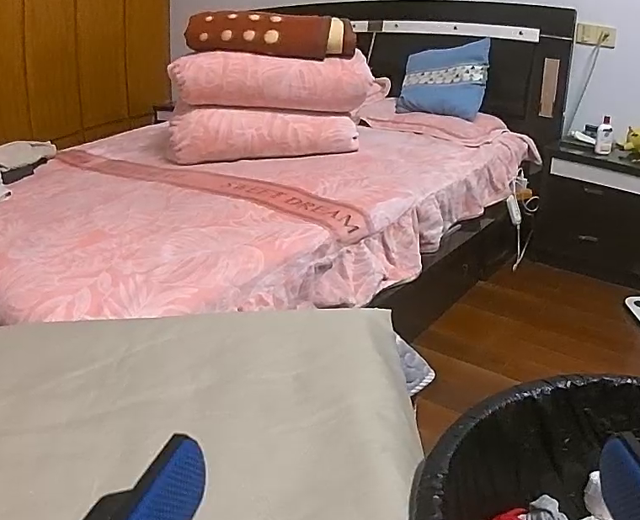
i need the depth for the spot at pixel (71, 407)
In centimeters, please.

About 47.6 centimeters.

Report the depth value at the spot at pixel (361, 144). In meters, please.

About 1.754 meters.

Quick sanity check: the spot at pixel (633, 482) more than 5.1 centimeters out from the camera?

Yep.

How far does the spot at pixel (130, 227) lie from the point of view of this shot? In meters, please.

About 1.078 meters.

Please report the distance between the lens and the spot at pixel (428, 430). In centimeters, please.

About 111.6 centimeters.

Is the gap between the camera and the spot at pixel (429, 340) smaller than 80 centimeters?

Nope.

